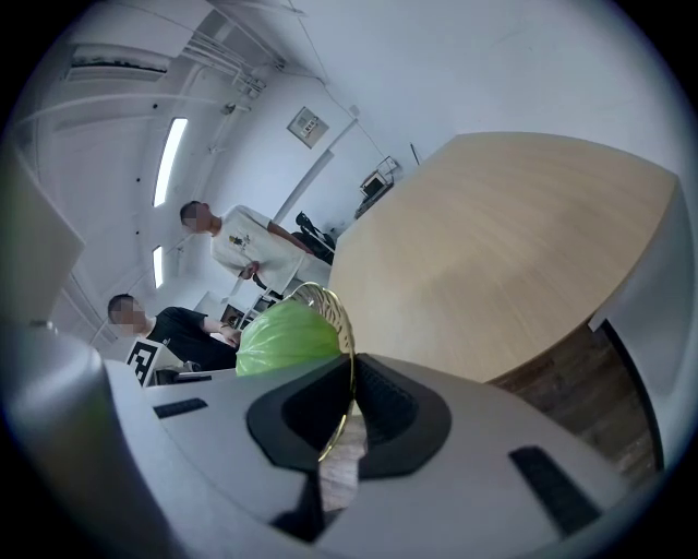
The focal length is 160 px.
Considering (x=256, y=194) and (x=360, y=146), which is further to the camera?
(x=256, y=194)

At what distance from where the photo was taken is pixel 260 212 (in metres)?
2.831

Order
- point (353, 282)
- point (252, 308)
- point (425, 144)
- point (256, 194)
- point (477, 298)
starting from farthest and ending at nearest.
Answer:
point (252, 308) > point (256, 194) > point (425, 144) > point (353, 282) > point (477, 298)

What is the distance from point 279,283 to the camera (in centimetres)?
111.7

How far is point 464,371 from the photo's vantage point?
18.7 centimetres

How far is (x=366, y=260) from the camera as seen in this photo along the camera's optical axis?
600 millimetres

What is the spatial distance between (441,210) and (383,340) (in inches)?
15.61

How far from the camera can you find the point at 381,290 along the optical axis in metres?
0.442

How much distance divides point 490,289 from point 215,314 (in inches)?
245.96

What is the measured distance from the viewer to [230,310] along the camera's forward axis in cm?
459.6

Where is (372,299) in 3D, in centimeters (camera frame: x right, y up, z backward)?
(5.7, -6.3, -44.7)

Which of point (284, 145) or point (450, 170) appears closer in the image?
point (450, 170)

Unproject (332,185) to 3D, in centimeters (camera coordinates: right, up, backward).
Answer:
(-33.0, 155.4, -256.9)

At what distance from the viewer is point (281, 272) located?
1091 mm

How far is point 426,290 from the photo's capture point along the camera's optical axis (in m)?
0.325

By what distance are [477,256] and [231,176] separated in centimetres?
367.6

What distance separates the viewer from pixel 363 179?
2489 mm

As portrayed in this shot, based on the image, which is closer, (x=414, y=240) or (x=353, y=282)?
(x=414, y=240)

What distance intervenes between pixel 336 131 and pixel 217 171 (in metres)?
2.302

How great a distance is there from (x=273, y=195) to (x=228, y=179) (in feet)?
3.205

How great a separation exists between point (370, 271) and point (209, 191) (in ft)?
12.700

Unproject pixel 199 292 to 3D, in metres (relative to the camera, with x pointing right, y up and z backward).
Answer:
(-4.658, -0.465, -3.960)

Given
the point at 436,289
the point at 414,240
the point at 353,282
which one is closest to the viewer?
the point at 436,289
